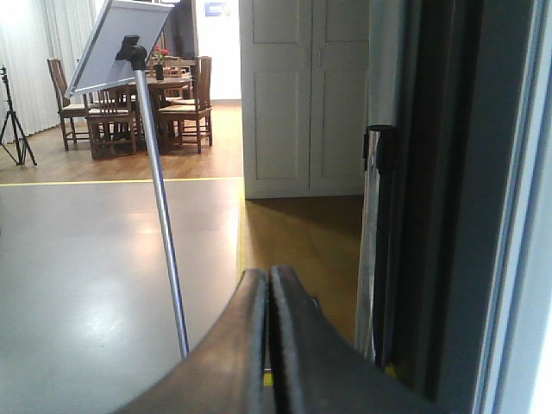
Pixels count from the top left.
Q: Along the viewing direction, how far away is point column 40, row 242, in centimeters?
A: It's roughly 231.3 cm from the lens.
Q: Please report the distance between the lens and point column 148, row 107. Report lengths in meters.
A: 0.932 m, roughly.
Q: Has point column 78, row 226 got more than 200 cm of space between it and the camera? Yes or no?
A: Yes.
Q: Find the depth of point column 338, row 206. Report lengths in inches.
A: Looks like 113.5 in.
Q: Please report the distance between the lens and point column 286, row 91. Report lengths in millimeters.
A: Looks like 2858 mm.
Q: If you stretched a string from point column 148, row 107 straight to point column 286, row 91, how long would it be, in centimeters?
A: Approximately 202.2 cm.
